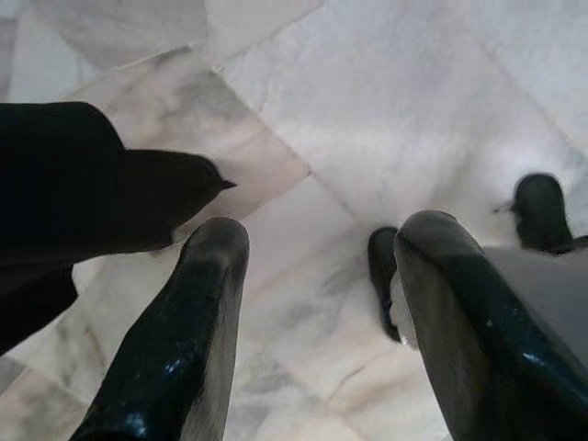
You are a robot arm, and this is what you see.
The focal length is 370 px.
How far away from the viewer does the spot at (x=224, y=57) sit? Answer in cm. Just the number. 57.9
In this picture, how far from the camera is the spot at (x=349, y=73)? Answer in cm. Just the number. 57.0
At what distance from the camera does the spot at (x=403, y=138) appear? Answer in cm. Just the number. 57.0
